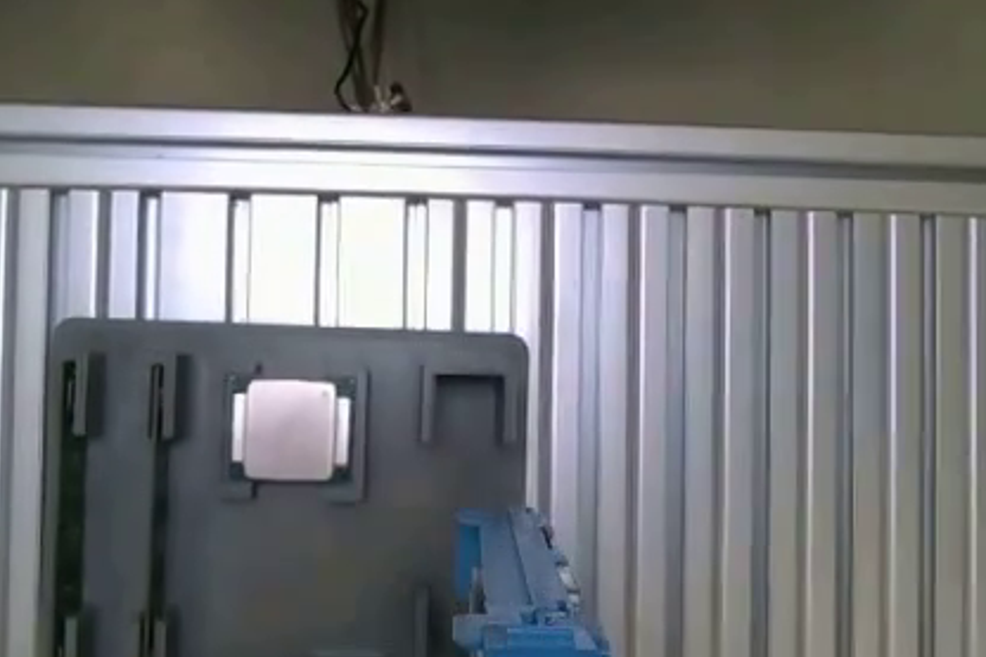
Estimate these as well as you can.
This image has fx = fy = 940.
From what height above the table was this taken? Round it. The camera is at 42 centimetres.
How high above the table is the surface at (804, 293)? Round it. Its height is 0 centimetres.
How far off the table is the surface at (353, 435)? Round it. Its height is 2 centimetres.
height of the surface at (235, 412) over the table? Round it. Its height is 2 centimetres.
